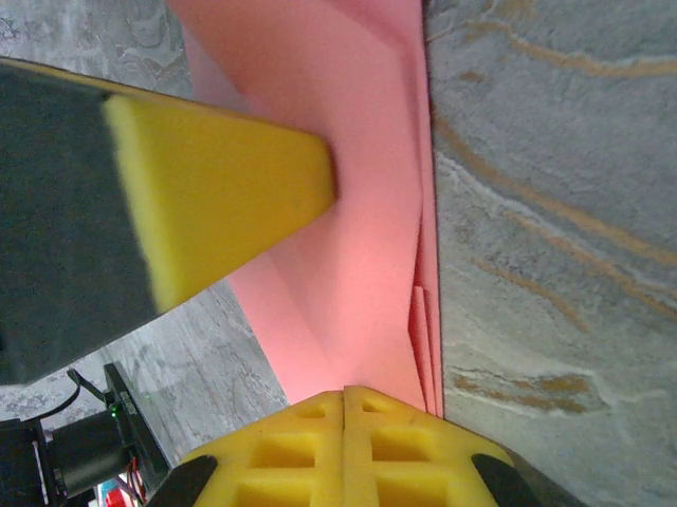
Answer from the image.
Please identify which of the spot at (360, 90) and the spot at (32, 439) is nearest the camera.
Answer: The spot at (360, 90) is nearer.
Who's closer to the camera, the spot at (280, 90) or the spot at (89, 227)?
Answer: Looks like the spot at (89, 227).
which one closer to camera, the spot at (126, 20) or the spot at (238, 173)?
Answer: The spot at (238, 173), I think.
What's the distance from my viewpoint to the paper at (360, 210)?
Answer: The camera is 3.2 inches from the paper at (360, 210).
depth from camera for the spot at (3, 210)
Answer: Its depth is about 2.6 inches.
